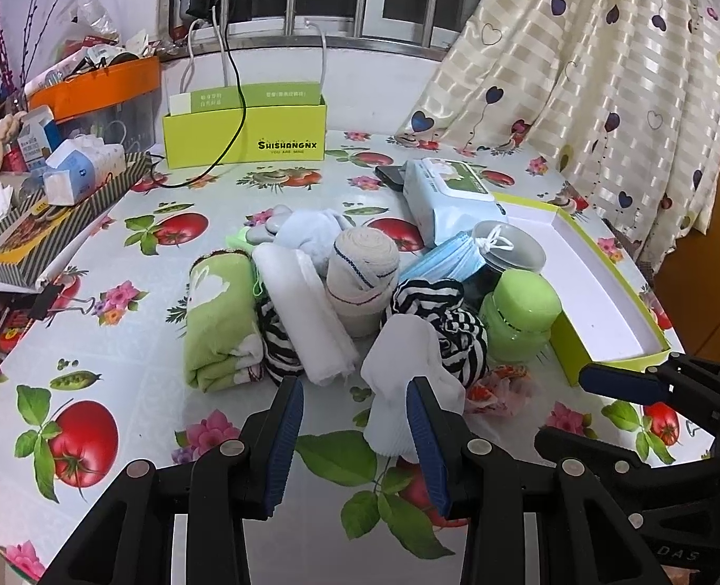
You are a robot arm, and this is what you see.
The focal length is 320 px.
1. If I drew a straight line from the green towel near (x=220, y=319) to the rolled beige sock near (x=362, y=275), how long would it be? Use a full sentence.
Going straight from the green towel near (x=220, y=319) to the rolled beige sock near (x=362, y=275) covers 9.3 cm.
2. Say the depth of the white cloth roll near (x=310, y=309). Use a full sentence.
The white cloth roll near (x=310, y=309) is at a depth of 20.0 cm.
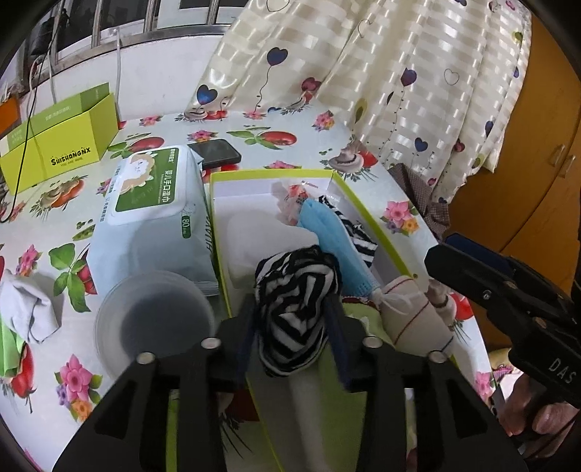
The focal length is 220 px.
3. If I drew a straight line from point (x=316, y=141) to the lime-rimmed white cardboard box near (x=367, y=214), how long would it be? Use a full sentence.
Going straight from point (x=316, y=141) to the lime-rimmed white cardboard box near (x=367, y=214) covers 22.5 cm.
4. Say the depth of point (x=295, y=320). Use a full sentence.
Point (x=295, y=320) is at a depth of 10.3 cm.
